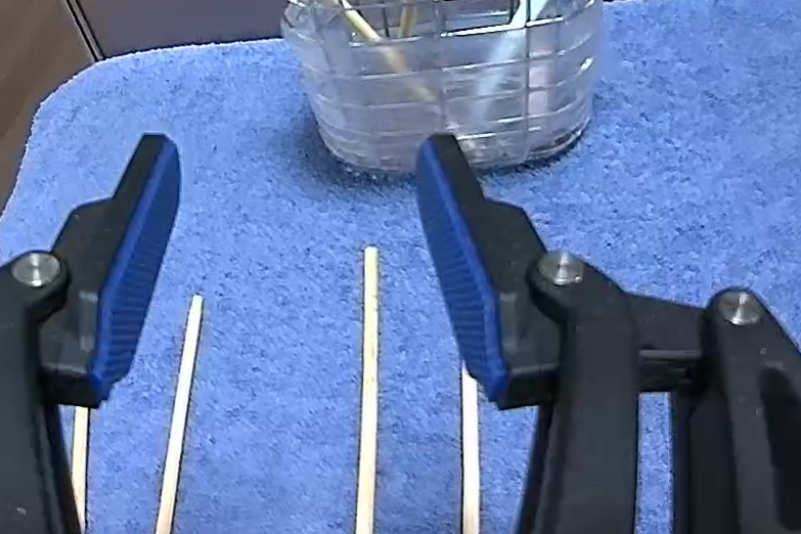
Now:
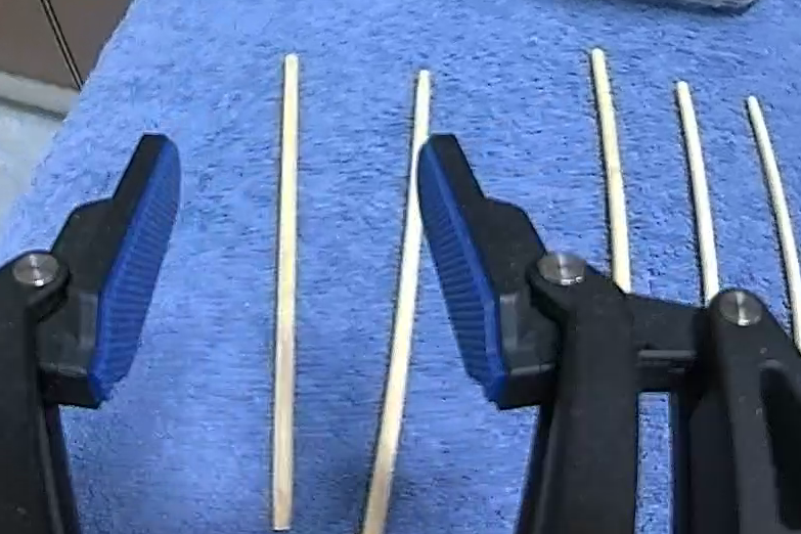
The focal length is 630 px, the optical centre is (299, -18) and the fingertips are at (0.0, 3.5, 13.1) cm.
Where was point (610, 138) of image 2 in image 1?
[370, 343]
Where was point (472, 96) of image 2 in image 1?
[242, 315]
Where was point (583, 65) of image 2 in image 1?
[357, 266]
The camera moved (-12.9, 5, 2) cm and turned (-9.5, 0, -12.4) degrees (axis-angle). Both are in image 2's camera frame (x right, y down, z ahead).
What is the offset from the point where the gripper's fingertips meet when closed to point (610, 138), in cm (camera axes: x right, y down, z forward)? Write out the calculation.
Same point in image 1: (370, 343)
Lens distortion: too large to triangulate
Estimated depth ≈ 23.4 cm
Right of the camera ≈ 12.9 cm
Down from the camera ≈ 6.5 cm
Offset = (right, down, depth) - fingertips = (12.9, 6.5, 23.4) - (0.0, 3.5, 13.1) = (12.9, 3.0, 10.3) cm
Between the fingers? no
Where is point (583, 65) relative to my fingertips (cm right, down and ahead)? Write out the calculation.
Same point in image 1: (357, 266)
Lens distortion: too large to triangulate
Estimated depth ≈ 27.1 cm
Right of the camera ≈ 13.2 cm
Down from the camera ≈ 3.9 cm
Offset = (right, down, depth) - fingertips = (13.2, 3.9, 27.1) - (0.0, 3.5, 13.1) = (13.2, 0.4, 14.0) cm
Between the fingers? no
